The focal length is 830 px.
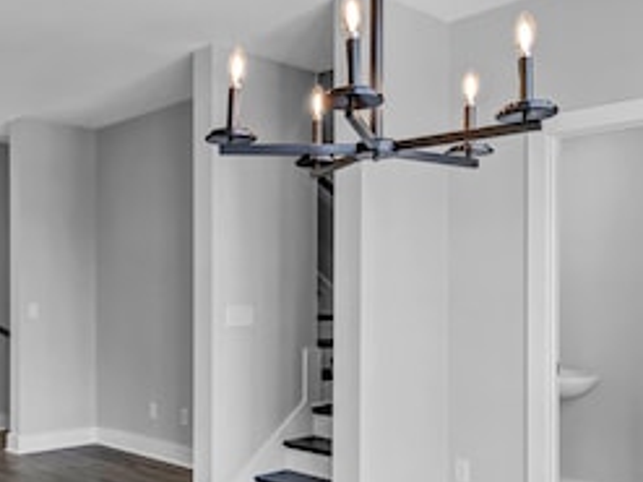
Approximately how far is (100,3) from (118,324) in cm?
328

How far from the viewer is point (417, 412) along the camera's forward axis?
13.9 ft

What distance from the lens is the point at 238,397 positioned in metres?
4.87

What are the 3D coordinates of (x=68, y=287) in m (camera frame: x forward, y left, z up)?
(6.81, 2.15, -0.40)

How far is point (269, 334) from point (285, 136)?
4.11 ft

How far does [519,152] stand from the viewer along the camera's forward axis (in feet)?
13.7

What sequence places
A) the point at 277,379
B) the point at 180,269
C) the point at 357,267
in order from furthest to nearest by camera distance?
the point at 180,269 > the point at 277,379 > the point at 357,267

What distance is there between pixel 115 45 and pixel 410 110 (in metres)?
1.75

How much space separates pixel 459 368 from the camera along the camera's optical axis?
14.3ft

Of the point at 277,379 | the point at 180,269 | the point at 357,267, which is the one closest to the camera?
the point at 357,267

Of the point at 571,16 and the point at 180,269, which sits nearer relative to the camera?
the point at 571,16

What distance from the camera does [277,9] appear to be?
4.24m

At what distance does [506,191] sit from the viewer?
4215 mm

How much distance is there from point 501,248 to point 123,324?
356 centimetres

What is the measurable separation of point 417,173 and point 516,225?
1.79 feet

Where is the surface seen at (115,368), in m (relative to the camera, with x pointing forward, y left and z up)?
(6.71, 1.72, -1.07)

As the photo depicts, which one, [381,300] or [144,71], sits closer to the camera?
[381,300]

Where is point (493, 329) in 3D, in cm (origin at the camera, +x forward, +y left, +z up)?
(425, -84, -45)

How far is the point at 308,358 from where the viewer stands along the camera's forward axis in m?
5.40

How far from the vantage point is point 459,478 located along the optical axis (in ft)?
14.2

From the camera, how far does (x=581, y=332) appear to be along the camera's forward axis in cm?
529

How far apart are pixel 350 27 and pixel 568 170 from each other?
3.87m

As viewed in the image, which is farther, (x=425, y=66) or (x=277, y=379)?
(x=277, y=379)
